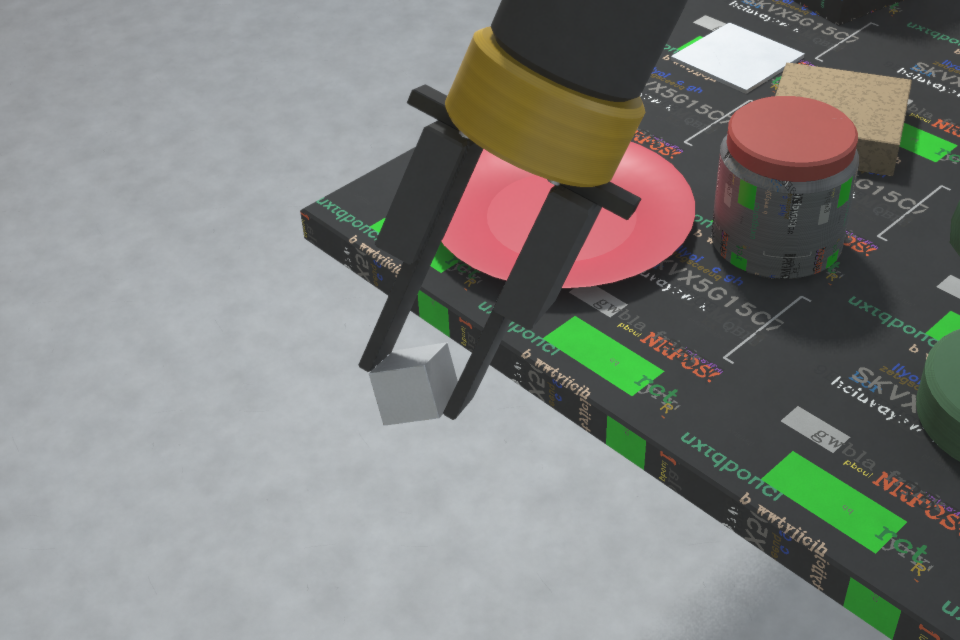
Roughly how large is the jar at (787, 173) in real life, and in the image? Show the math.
True span ≈ 12.2 cm
Edge pixels: (776, 278), (796, 96)
Apparent span = √((796 − 776)² + (278 − 96)²) = 183 px
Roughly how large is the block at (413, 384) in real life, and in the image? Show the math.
True span ≈ 3.3 cm
Edge pixels: (374, 391), (456, 378)
Apparent span = √((456 − 374)² + (391 − 378)²) = 83 px
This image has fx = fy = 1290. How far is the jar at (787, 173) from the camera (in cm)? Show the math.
Depth = focal length × true span ÷ apparent span = 1290 × 12.2 ÷ 183 = 86.0 cm
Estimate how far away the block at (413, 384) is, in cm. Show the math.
Depth = focal length × true span ÷ apparent span = 1290 × 3.3 ÷ 83 = 51.3 cm
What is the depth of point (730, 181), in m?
0.838
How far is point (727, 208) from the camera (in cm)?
85.2
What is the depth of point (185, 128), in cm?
247.6
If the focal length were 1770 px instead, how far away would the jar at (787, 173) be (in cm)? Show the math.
Depth = focal length × true span ÷ apparent span = 1770 × 12.2 ÷ 183 = 118.0 cm
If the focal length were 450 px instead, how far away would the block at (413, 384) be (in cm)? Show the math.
Depth = focal length × true span ÷ apparent span = 450 × 3.3 ÷ 83 = 17.9 cm
